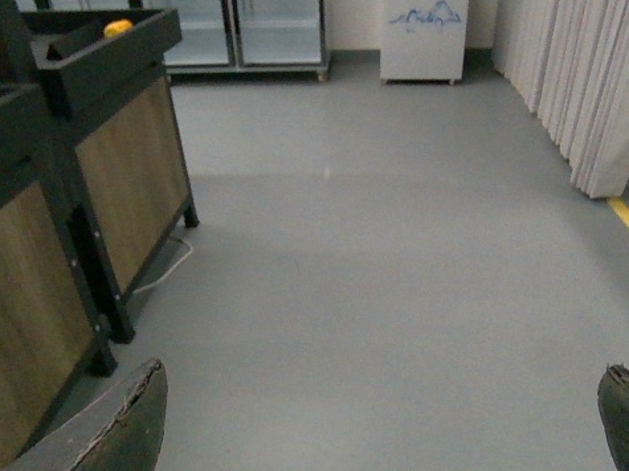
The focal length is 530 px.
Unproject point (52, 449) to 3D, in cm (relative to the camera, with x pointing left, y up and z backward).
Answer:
(3.7, -3.0, -7.3)

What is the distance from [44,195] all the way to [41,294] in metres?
0.20

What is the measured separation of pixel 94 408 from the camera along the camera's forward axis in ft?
0.27

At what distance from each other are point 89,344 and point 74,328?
0.259 feet

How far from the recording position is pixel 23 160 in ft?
3.33

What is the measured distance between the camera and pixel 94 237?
3.966ft

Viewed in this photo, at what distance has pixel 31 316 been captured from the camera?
1027mm

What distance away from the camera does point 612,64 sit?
1.86m

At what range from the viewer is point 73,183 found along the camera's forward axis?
1.15 metres

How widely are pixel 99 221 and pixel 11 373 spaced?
417 mm

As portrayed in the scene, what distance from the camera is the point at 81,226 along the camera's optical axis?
1185 mm

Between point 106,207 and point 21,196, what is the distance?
0.29 metres

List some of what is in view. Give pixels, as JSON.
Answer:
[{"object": "small freezer", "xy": [427, 7]}, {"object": "small yellow fruit", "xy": [117, 28]}]

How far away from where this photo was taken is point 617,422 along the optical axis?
0.295 ft

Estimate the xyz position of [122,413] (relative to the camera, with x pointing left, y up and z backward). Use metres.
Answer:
(0.030, -0.028, -0.082)
